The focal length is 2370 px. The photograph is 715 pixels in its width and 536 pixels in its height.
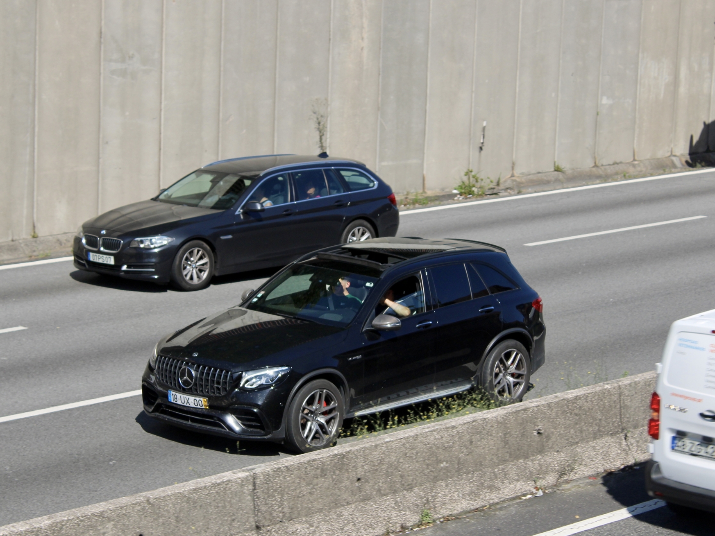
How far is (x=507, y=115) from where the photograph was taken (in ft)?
167

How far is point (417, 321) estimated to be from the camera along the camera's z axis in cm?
2162

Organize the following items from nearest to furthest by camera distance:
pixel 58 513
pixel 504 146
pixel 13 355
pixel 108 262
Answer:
pixel 58 513
pixel 13 355
pixel 108 262
pixel 504 146

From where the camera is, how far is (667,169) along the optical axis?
55990mm

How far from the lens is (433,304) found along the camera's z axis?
22.0 meters

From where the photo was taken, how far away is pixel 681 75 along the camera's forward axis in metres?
56.9

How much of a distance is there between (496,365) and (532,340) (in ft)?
2.98

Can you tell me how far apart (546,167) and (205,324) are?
31244 mm

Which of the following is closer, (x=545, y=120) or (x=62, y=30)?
(x=62, y=30)

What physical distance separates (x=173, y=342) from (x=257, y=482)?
5.39 metres

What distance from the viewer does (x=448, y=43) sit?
160 ft

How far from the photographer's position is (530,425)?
18.9m

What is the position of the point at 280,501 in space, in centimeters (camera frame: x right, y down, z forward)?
(-52, 158, 1602)

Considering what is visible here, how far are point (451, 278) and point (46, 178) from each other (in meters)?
17.7

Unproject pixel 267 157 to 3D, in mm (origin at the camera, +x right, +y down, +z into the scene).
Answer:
(-1387, -1709, 36534)

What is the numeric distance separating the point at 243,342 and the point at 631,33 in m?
35.4

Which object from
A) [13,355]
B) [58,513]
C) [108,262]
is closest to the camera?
[58,513]

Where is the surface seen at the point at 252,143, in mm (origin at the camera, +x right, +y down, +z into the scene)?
(-1948, -2312, 43922)

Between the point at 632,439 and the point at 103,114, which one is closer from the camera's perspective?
the point at 632,439

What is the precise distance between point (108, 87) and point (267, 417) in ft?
70.5

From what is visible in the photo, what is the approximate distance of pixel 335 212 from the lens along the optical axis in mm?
34984

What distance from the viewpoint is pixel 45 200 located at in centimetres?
3919

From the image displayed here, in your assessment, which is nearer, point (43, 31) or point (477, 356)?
point (477, 356)
